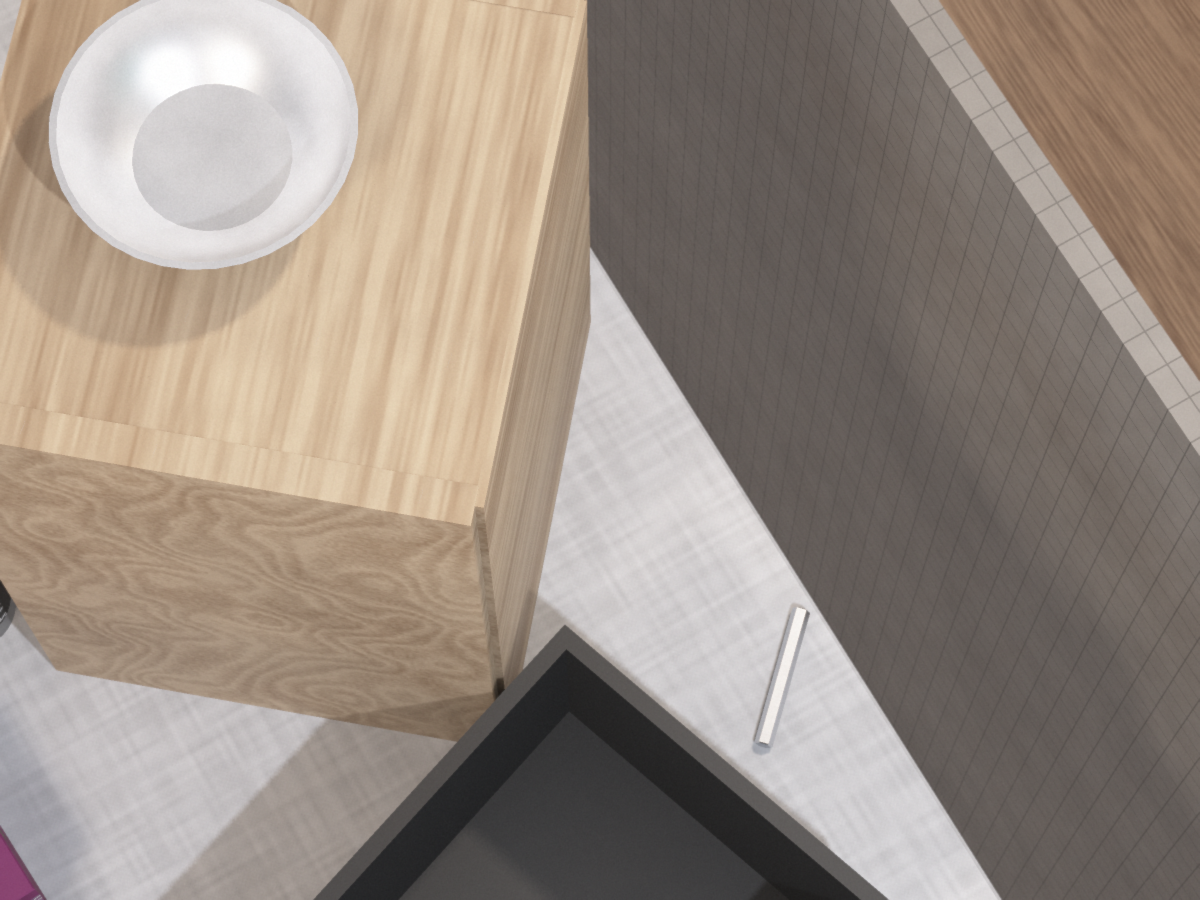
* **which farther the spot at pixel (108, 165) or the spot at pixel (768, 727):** spot at pixel (768, 727)
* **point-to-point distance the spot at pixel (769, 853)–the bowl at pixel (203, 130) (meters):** 0.45
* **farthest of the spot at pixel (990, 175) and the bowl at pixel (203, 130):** spot at pixel (990, 175)
